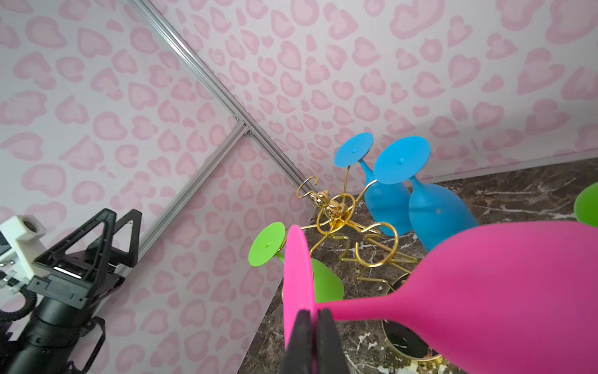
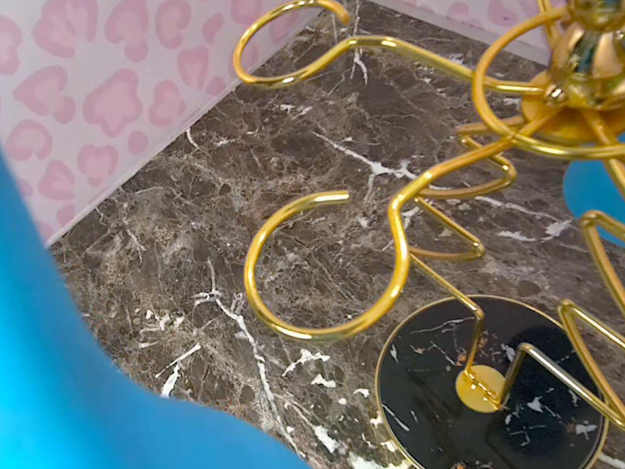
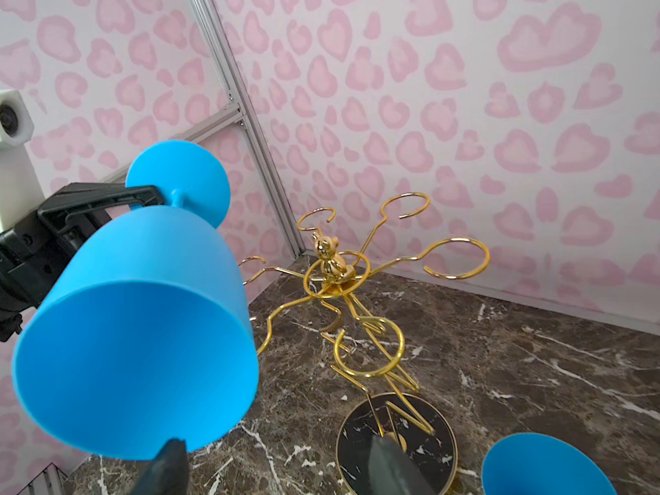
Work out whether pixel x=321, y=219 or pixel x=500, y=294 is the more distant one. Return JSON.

{"result": "pixel x=321, y=219"}

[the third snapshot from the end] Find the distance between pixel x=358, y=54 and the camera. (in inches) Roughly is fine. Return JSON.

{"result_in": 23}

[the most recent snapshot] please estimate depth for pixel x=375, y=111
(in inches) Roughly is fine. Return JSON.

{"result_in": 27}

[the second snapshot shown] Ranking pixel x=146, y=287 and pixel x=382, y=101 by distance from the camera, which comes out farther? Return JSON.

{"result": "pixel x=382, y=101"}

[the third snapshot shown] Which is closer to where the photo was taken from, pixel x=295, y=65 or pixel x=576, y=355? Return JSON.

{"result": "pixel x=576, y=355"}

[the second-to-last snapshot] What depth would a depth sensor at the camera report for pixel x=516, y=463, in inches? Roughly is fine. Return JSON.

{"result_in": 15}

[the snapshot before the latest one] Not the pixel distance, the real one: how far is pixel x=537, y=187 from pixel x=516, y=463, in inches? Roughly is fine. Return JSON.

{"result_in": 10}

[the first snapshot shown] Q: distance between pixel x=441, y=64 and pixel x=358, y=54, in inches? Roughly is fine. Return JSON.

{"result_in": 7}

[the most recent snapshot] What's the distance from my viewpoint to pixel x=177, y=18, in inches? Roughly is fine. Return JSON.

{"result_in": 29}

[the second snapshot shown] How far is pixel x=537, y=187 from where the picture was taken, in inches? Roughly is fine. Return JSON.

{"result_in": 21}

